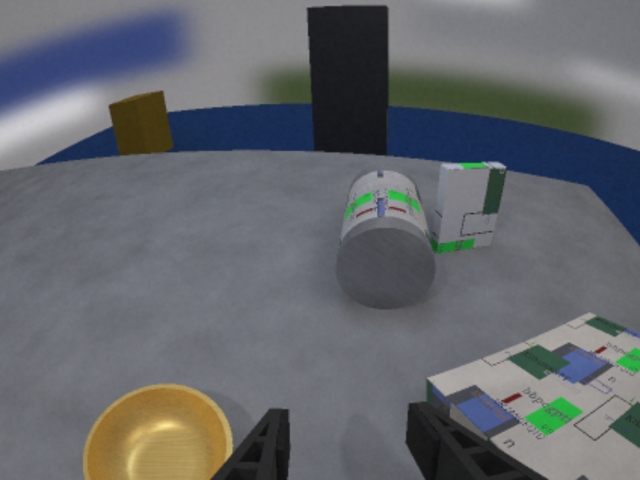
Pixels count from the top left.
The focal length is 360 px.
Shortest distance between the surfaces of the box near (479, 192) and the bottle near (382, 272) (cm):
1 centimeter
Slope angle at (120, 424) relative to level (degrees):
59 degrees
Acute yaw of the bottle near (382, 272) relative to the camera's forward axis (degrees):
9 degrees
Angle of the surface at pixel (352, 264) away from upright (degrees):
0 degrees
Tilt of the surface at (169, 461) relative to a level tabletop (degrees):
0 degrees
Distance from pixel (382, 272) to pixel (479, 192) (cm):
13 centimeters
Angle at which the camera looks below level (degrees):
31 degrees
